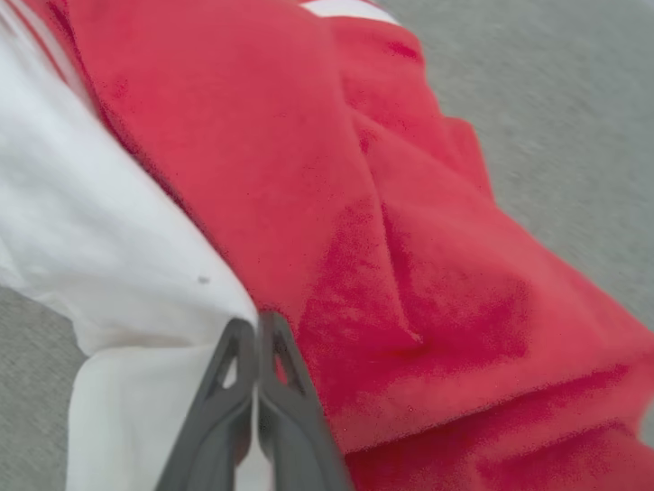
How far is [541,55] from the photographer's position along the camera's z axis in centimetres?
23.3

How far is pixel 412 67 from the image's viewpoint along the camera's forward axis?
0.168 metres

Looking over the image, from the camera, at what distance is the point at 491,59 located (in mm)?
223

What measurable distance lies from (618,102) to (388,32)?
138mm

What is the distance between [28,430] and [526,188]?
8.59 inches

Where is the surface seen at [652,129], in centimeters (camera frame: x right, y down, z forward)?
(15.4, -5.5, 24.2)

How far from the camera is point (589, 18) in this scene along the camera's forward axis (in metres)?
0.255

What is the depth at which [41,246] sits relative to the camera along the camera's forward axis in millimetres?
101

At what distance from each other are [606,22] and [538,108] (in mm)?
82

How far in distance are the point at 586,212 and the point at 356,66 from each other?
4.88 inches

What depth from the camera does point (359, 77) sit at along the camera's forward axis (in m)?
0.156

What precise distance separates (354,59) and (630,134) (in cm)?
15.2

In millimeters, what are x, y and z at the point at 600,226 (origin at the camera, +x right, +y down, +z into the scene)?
(115, -8, 215)

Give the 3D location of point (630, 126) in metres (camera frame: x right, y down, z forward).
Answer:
(0.141, -0.056, 0.238)

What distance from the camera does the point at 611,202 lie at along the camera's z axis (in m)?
0.220

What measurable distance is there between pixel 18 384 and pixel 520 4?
28.2 centimetres

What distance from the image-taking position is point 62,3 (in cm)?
11.9

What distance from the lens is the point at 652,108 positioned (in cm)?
24.7
